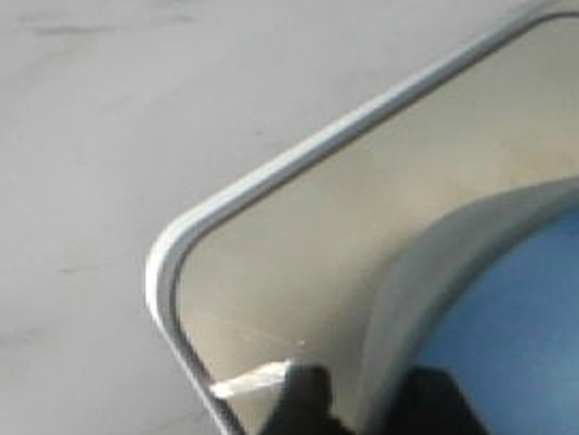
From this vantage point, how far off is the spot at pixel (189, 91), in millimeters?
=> 297 millimeters
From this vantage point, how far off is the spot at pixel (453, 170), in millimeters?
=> 252 millimeters
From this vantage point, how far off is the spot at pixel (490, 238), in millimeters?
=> 189 millimeters
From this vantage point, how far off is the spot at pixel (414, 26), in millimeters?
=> 296 millimeters
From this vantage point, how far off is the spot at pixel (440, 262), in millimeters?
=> 198 millimeters
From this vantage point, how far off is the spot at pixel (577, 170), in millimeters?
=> 250 millimeters
